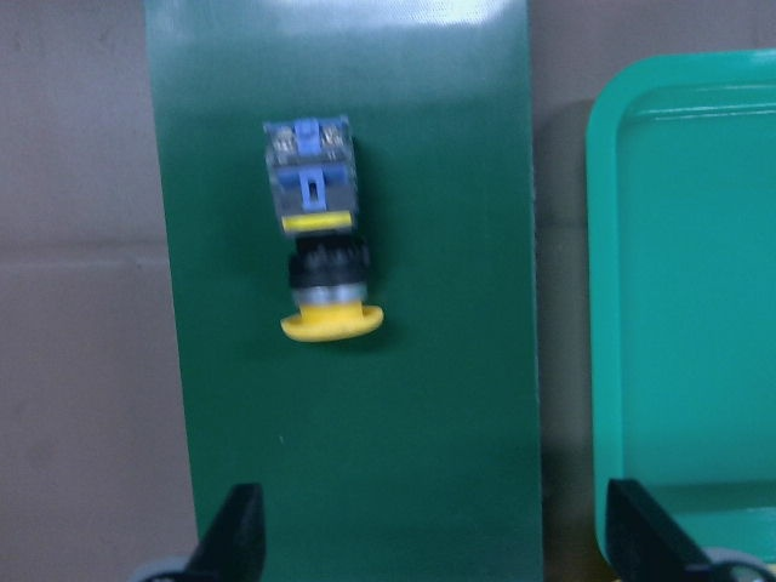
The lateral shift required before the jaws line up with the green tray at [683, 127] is 137 millimeters right.
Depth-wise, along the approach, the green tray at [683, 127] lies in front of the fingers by 138 millimeters.
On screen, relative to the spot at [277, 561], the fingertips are higher.
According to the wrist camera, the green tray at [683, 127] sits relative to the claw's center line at 130 millimeters up.
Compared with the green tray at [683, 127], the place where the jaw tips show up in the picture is lower.
